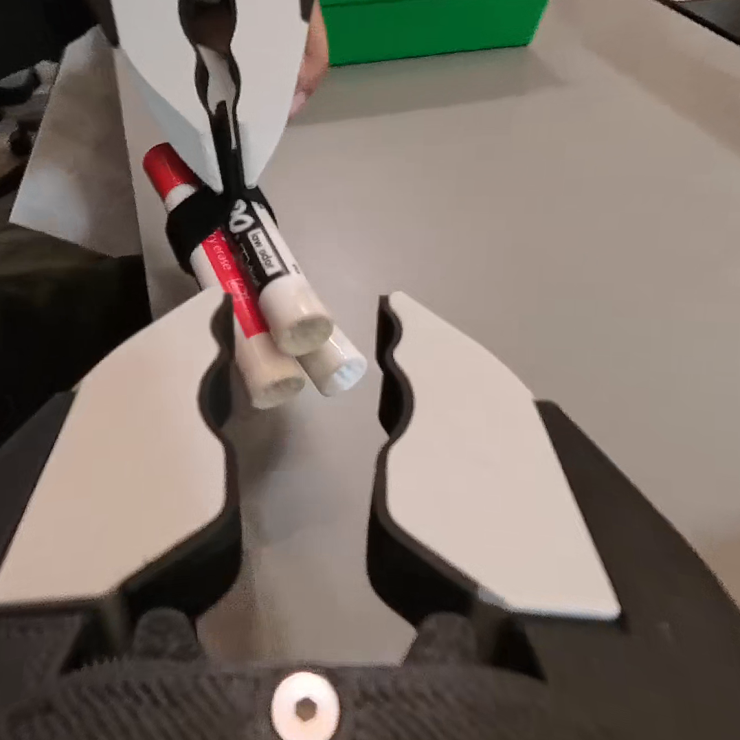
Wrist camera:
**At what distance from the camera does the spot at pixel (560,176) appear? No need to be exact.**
15 inches

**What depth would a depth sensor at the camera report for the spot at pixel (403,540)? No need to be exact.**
3 inches

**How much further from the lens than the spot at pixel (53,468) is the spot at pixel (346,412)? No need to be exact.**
7 inches

